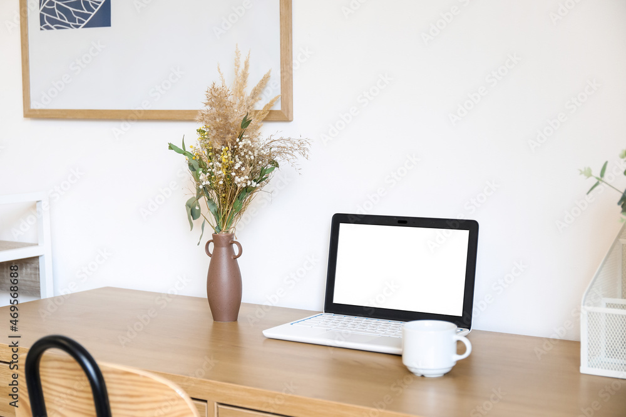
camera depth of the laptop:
1.70 m.
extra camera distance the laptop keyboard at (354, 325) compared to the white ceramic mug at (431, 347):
0.25 m.
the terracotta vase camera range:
1.73 m.
